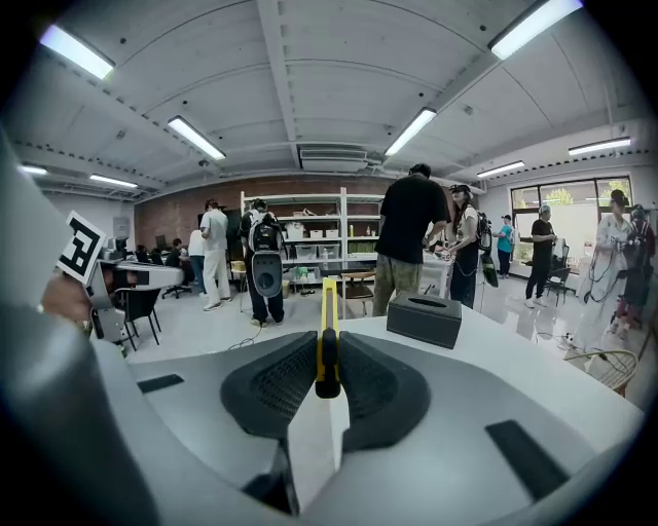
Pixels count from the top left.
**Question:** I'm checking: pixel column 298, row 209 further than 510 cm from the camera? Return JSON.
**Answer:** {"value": false}

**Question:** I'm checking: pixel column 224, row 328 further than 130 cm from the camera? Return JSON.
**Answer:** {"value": true}

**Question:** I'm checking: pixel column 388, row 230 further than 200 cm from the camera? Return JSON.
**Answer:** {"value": false}

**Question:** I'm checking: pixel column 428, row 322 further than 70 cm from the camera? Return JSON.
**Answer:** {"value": false}

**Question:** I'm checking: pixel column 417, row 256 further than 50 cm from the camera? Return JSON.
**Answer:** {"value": true}

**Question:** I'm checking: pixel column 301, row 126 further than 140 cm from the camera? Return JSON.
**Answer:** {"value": true}

